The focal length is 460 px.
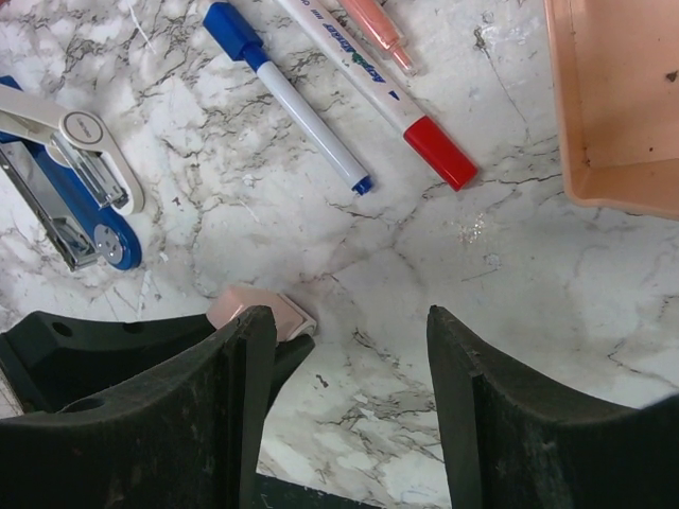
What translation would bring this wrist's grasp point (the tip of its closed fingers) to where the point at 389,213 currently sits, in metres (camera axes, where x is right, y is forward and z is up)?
(0.020, 0.057, 0.038)

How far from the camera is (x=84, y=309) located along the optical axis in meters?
0.395

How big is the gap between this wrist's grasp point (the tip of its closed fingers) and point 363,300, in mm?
84

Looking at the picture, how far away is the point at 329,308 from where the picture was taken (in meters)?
0.247

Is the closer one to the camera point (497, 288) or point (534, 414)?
point (534, 414)

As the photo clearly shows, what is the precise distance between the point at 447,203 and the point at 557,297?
58 mm

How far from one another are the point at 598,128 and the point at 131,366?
0.647 feet

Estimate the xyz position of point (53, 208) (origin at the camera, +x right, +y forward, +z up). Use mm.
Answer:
(-181, 300, 29)

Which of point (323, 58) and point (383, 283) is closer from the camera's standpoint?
point (323, 58)

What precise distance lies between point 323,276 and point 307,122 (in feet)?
0.261

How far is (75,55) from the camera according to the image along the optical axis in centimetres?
28.0

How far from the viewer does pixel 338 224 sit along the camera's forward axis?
0.732ft

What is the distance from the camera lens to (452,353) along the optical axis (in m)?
0.100

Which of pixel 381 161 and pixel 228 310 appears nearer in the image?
pixel 381 161

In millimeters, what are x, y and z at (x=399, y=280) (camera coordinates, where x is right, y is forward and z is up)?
(29, 217, -12)

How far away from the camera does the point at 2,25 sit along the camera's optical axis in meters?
0.306

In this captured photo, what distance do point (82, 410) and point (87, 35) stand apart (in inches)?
10.48

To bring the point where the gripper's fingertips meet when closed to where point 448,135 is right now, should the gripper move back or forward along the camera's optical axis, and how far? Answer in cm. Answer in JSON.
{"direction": "forward", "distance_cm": 3.0}

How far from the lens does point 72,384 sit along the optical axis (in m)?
0.176

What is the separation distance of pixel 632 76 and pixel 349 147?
0.360ft

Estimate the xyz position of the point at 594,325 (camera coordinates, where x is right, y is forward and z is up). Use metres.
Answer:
(0.101, 0.175, -0.028)

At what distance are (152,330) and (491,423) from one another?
172mm

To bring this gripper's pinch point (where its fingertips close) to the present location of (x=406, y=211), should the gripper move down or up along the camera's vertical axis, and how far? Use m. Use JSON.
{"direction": "up", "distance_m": 0.039}

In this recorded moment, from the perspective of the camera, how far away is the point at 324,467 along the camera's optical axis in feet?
0.990

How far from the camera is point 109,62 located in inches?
10.46

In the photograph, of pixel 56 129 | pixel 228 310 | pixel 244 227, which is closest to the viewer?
pixel 228 310

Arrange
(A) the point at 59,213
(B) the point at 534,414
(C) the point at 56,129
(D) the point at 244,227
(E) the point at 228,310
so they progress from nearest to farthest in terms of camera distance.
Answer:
(B) the point at 534,414, (E) the point at 228,310, (D) the point at 244,227, (C) the point at 56,129, (A) the point at 59,213
